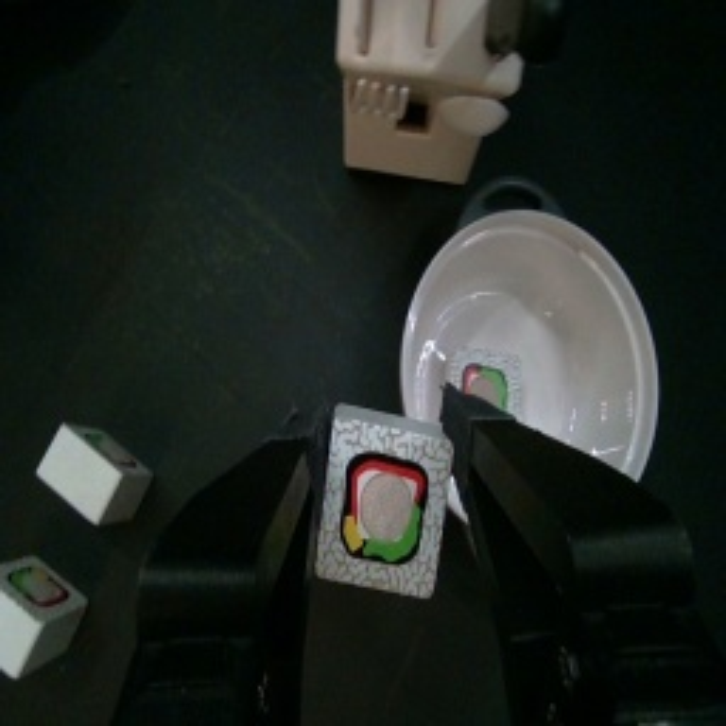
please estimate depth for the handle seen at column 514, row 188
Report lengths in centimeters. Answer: The camera is 26.6 cm from the handle seen at column 514, row 188.
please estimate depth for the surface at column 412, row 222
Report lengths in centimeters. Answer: The camera is 27.2 cm from the surface at column 412, row 222.
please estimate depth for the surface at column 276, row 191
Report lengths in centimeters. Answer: The camera is 27.5 cm from the surface at column 276, row 191.
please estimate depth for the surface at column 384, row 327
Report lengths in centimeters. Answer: The camera is 26.2 cm from the surface at column 384, row 327.
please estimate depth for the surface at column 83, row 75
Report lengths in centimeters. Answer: The camera is 28.7 cm from the surface at column 83, row 75.
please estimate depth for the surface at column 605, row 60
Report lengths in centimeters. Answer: The camera is 29.5 cm from the surface at column 605, row 60.
